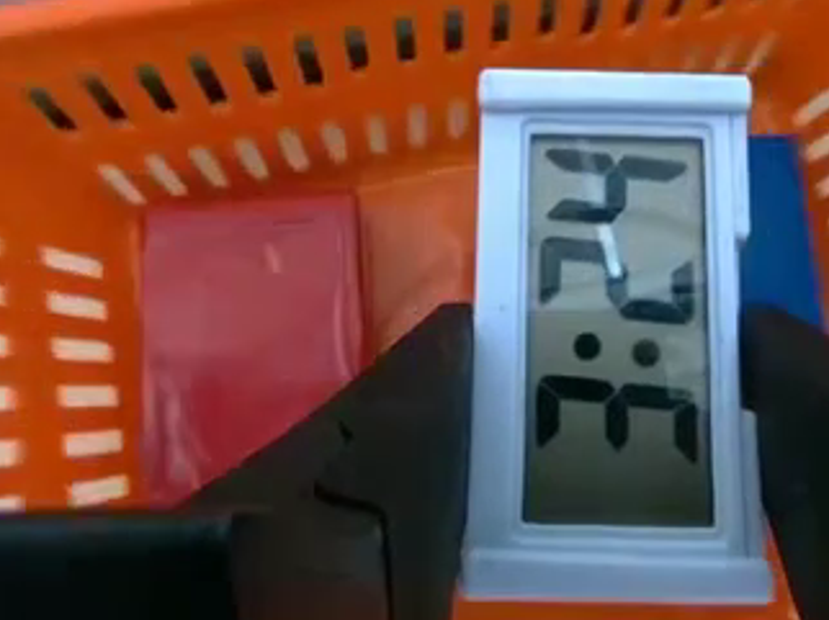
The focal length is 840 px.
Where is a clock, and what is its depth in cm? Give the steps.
Location: (614, 472)
Edge pixels: (477, 334), (735, 339)
Size in pixels = sqrt((735 - 477)^2 + (339 - 334)^2) = 258 px
Real size ≈ 3.0 cm
Distance from the camera = focal length * real size / size in pixels = 840 * 3.0 / 258 = 9.8 cm
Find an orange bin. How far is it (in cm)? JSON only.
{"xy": [266, 78], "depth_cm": 12.1}
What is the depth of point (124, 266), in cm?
14.4
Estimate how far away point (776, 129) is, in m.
0.159
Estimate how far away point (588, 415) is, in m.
0.095
